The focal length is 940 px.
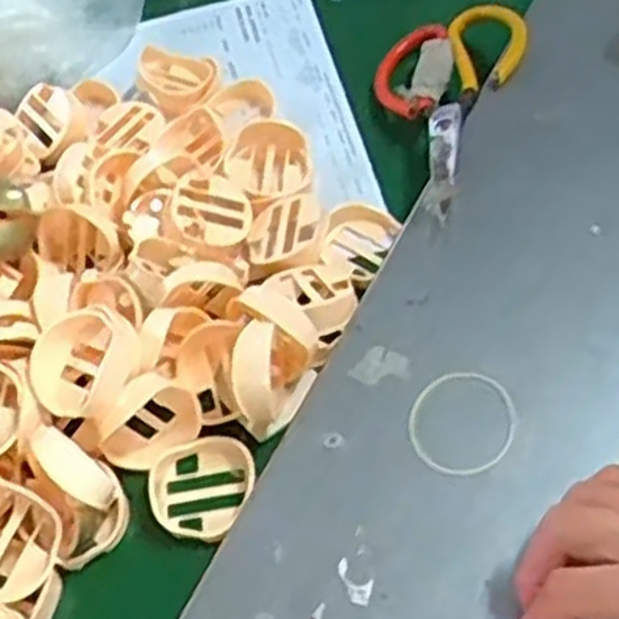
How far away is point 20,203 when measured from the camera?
575 millimetres

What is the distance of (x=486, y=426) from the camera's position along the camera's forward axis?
1.568ft

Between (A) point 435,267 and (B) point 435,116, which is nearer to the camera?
(A) point 435,267

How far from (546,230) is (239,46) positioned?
0.305 m

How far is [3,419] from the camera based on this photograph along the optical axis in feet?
1.660

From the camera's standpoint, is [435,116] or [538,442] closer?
[538,442]

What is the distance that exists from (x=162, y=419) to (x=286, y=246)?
0.135 meters

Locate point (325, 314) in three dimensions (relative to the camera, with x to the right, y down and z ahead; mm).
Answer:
(9, 3, 529)

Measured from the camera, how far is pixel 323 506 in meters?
0.469

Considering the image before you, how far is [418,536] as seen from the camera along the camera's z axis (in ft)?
1.486

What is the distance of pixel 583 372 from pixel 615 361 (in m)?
0.019

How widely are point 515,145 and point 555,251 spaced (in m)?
0.082

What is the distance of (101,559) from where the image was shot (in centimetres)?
49.7

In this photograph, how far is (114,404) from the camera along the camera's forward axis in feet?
1.599

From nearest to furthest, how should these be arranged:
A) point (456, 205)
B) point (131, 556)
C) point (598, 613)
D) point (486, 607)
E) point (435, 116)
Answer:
point (598, 613) < point (486, 607) < point (131, 556) < point (456, 205) < point (435, 116)

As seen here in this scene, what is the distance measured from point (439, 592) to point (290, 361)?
0.519ft

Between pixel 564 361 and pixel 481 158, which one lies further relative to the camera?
pixel 481 158

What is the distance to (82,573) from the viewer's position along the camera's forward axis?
0.494 metres

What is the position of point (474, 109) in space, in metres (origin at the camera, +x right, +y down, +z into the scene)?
(0.108, -0.131, 0.612)

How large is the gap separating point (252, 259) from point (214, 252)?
0.080 feet

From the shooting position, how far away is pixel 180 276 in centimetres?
53.5

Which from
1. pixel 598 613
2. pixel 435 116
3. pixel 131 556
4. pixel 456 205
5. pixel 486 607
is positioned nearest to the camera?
pixel 598 613

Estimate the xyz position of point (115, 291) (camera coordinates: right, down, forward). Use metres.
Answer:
(-0.109, -0.010, 0.526)
